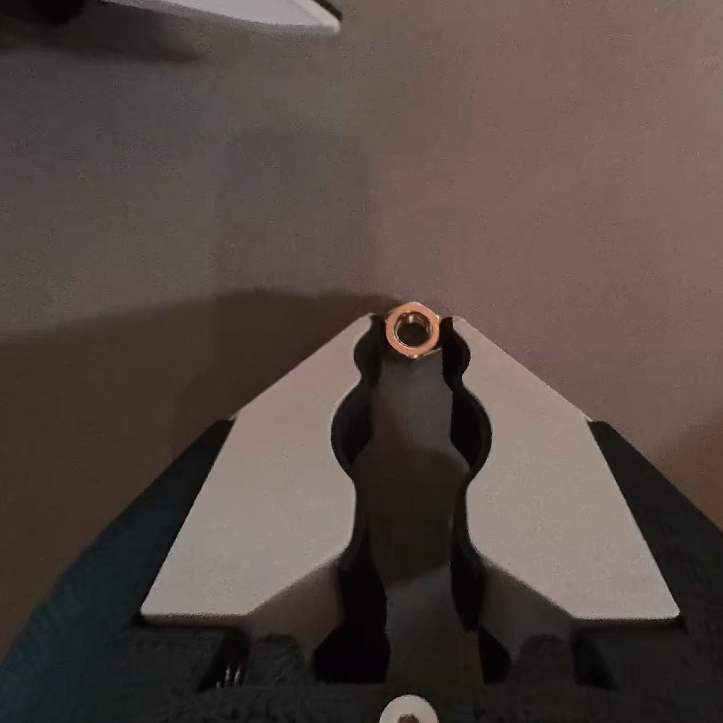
Question: What's the depth of the surface at (685, 56) in this frame, in inches? Round it.
Answer: The image puts the surface at (685, 56) at a depth of 7 in.

Question: How far does the surface at (338, 489) lie from the point of view of this shot, in inches? Round it.
Answer: The scene depth at the surface at (338, 489) is 3 in.

Question: Work out which of the surface at (578, 490) and the surface at (612, 72) is closer to the camera.
Answer: Checking the surface at (578, 490) against the surface at (612, 72), the one with less depth is the surface at (578, 490).

Question: Could you figure out which of the surface at (683, 400) and the surface at (564, 449) is farther away?
Answer: Measured from the camera, the farther of the surface at (683, 400) and the surface at (564, 449) is the surface at (683, 400).

Question: If I'm looking through this camera, how far away is the surface at (274, 498), in inches? Round it.
Answer: The depth of the surface at (274, 498) is 3 in.

Question: Taking depth into account, what's the distance between the surface at (612, 72) and the surface at (338, 489), in inches? Round it.
Answer: In the real scene, the surface at (612, 72) and the surface at (338, 489) are separated by 7 in, point to point.

